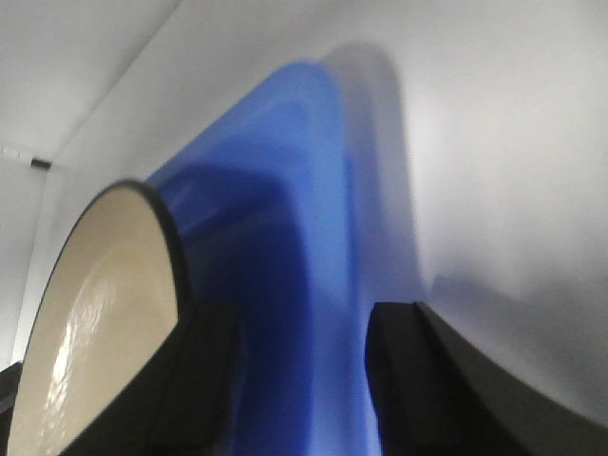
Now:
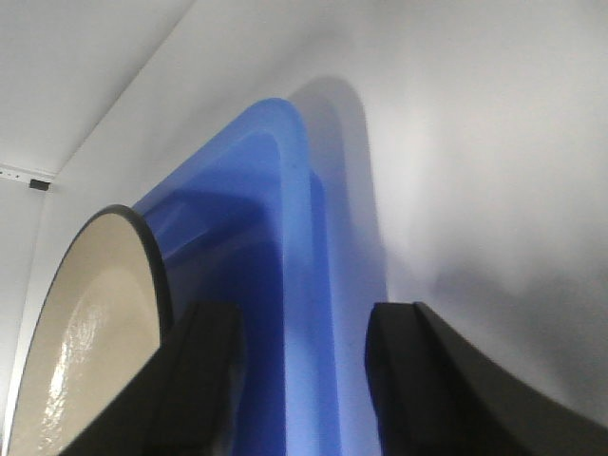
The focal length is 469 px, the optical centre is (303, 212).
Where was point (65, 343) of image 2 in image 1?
[69, 326]
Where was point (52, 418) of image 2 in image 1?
[55, 403]
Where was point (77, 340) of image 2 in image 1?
[82, 323]
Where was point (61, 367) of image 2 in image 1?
[64, 350]
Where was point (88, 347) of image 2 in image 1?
[94, 330]
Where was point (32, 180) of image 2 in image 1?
[33, 161]
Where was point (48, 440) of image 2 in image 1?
[51, 426]
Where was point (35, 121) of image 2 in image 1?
[37, 98]
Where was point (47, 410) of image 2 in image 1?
[50, 395]
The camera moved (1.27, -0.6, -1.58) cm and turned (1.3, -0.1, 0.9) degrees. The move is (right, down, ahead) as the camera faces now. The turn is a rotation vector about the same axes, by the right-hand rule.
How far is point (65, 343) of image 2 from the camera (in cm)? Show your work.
Same point in image 1: (69, 326)
Lens distortion: small
Corrected for the turn = (69, 326) rotated by (-1.3, 0.1, -0.9) degrees = (71, 341)
Parallax in x = 71 - 65 = 6 px, too small to triangulate
Depth ≈ 30.0 cm
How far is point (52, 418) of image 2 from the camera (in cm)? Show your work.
Same point in image 1: (55, 403)
Lens distortion: small
Corrected for the turn = (55, 403) rotated by (-1.3, 0.1, -0.9) degrees = (57, 419)
Parallax in x = 57 - 52 = 5 px, too small to triangulate
Depth ≈ 29.2 cm
